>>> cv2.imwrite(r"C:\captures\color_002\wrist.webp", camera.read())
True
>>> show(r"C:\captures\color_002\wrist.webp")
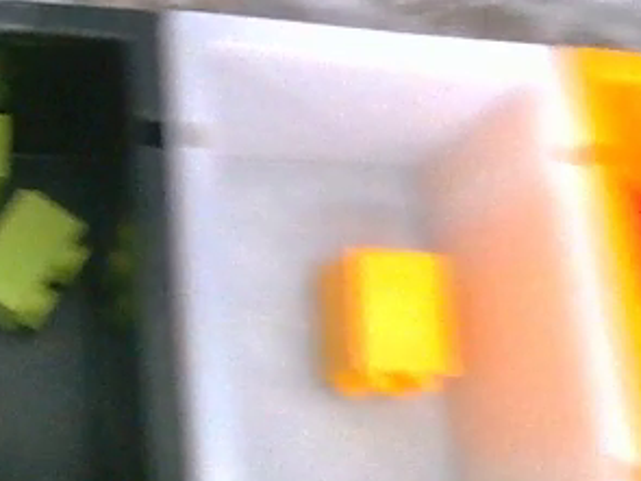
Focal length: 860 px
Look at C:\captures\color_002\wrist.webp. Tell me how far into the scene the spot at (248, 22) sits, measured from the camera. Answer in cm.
22.5cm
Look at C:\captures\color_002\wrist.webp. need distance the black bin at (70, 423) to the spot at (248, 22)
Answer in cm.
12.8cm
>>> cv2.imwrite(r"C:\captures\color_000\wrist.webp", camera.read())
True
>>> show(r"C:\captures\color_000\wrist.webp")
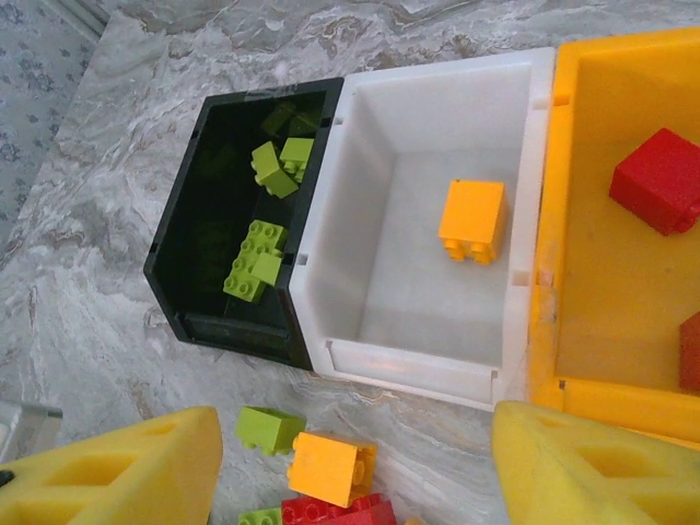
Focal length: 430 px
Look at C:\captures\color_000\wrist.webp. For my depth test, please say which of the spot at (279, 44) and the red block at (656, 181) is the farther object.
The spot at (279, 44)
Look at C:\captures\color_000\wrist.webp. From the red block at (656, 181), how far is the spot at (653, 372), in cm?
9.6cm
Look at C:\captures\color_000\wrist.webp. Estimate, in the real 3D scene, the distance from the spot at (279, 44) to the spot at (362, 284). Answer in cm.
29.2cm
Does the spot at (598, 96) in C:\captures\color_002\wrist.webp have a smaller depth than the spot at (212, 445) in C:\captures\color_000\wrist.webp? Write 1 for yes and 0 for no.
0
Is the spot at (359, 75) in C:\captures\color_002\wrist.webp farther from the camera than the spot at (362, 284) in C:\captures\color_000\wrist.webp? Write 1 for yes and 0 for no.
0
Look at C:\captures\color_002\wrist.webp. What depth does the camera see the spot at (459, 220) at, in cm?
29.4cm
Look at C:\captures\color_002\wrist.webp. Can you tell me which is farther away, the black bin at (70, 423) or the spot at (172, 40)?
The black bin at (70, 423)
